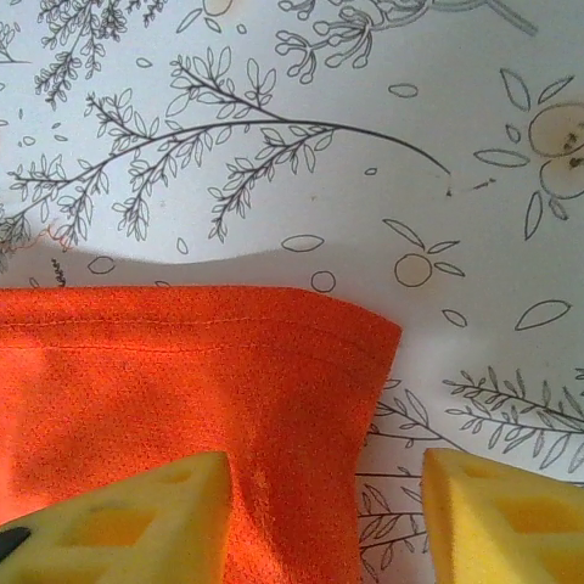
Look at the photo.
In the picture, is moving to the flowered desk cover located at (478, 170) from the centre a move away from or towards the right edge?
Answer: towards
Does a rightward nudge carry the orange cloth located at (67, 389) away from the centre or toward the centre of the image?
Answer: toward the centre
